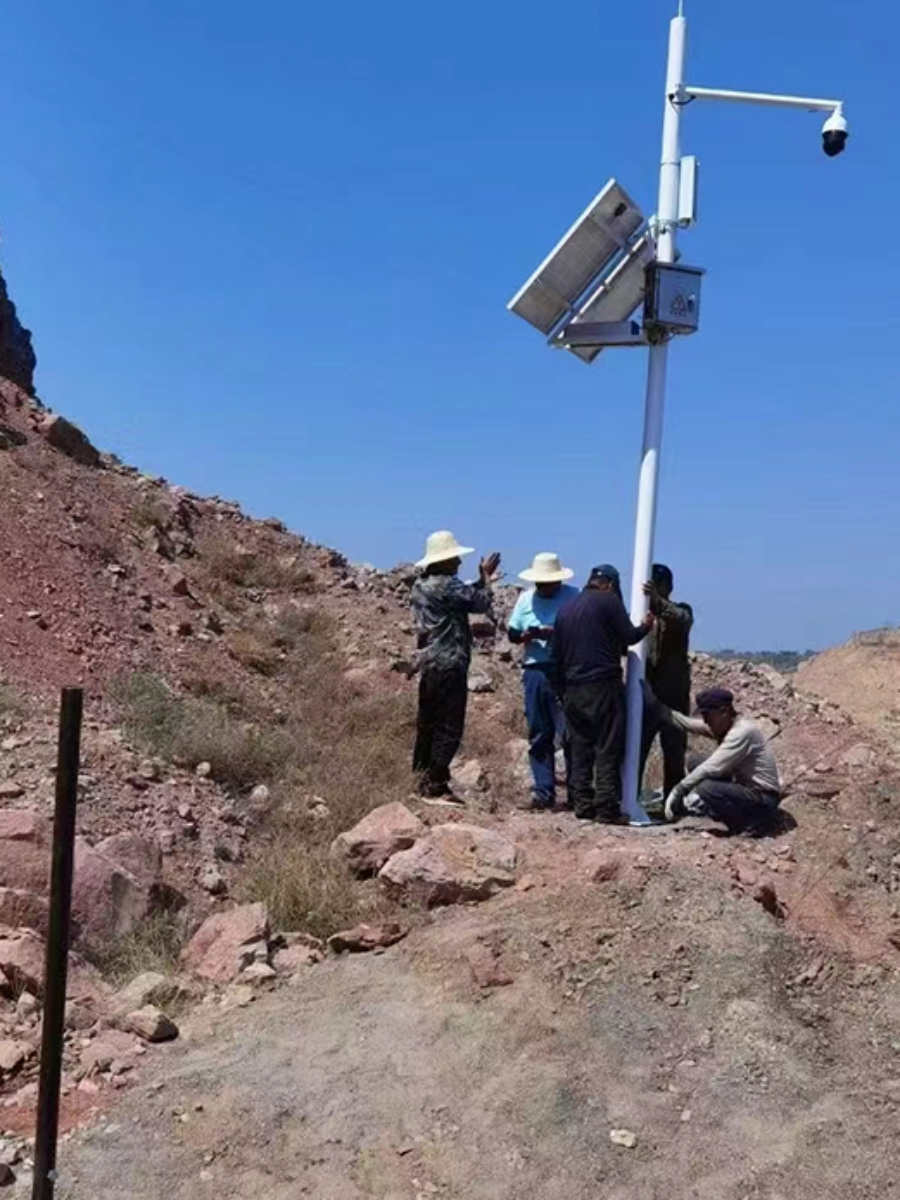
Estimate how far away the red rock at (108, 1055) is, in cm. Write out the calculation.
Edge pixels: (80, 1051), (144, 1052)
Actual span ≈ 25.2 cm
Apparent span = sqrt((144 - 80)^2 + (1052 - 1051)^2) = 64 px
Focal length ≈ 1300 px
Depth = focal length * actual span / apparent span = 1300 * 25.2 / 64 = 511.9 cm
